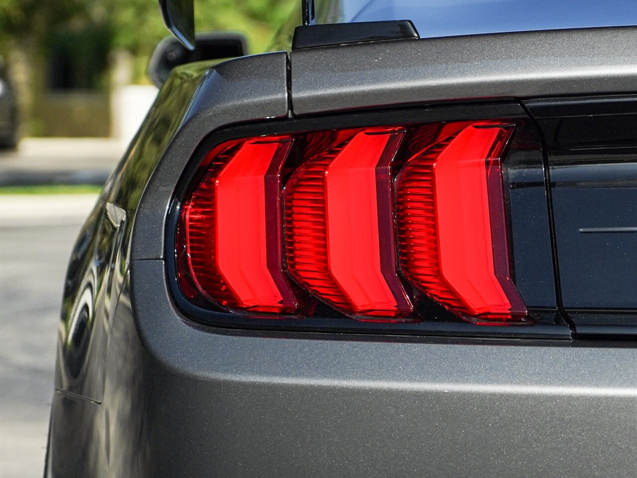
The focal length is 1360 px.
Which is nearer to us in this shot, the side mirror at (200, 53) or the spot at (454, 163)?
the spot at (454, 163)
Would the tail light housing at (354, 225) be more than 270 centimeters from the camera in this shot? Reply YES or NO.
NO
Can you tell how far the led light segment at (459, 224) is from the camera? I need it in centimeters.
140.3 centimeters
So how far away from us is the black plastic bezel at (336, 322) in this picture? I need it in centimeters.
139.8 centimeters
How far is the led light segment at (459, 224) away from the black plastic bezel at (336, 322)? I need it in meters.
0.162 meters
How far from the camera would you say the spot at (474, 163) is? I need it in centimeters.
140.1 centimeters
